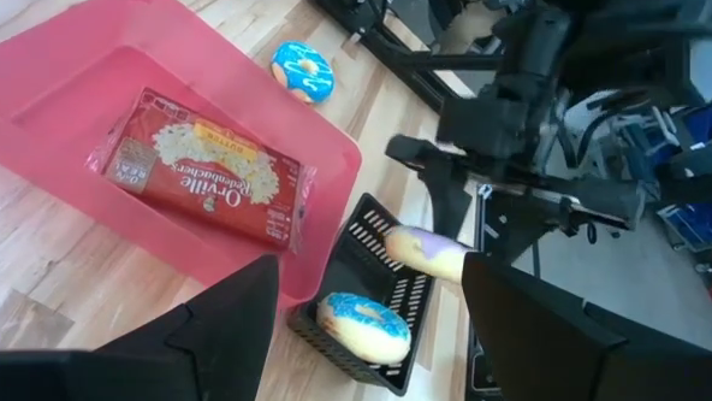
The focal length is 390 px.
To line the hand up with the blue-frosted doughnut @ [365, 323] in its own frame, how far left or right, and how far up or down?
0.9 cm right, 14.0 cm down.

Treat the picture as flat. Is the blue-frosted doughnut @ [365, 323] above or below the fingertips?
Below.

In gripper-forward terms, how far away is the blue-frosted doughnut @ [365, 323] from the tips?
Approx. 16.1 cm.

